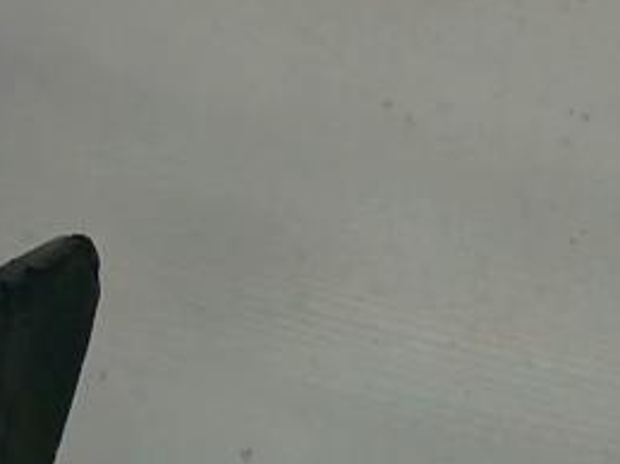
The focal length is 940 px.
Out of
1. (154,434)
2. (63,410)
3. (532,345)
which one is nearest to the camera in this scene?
(63,410)

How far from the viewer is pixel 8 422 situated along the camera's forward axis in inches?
4.91

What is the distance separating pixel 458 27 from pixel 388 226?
0.325ft

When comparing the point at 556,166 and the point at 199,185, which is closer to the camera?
the point at 199,185

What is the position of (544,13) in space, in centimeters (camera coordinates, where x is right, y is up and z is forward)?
(11.0, 10.3, 42.4)

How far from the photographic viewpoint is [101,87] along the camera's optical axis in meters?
0.386

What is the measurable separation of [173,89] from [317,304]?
106 mm

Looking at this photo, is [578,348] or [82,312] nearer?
[82,312]

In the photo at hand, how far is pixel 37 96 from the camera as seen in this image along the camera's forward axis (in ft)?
1.251

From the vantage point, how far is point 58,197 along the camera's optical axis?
1.232 feet

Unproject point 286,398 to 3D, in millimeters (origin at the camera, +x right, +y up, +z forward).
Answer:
(-8, -64, 375)

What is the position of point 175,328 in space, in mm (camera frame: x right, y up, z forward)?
(-51, -37, 373)

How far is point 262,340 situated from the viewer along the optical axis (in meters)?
0.377

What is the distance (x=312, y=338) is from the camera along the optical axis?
0.380 m

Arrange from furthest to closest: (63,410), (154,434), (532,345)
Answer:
1. (532,345)
2. (154,434)
3. (63,410)

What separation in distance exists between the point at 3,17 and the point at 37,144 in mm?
55

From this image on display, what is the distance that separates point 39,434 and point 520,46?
1.096 ft

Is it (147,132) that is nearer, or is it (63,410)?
(63,410)

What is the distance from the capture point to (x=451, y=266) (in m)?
0.394

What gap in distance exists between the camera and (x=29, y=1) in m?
0.388

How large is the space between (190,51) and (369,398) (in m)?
0.161

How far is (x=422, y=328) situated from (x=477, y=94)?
108 millimetres

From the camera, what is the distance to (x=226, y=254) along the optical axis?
38.1cm
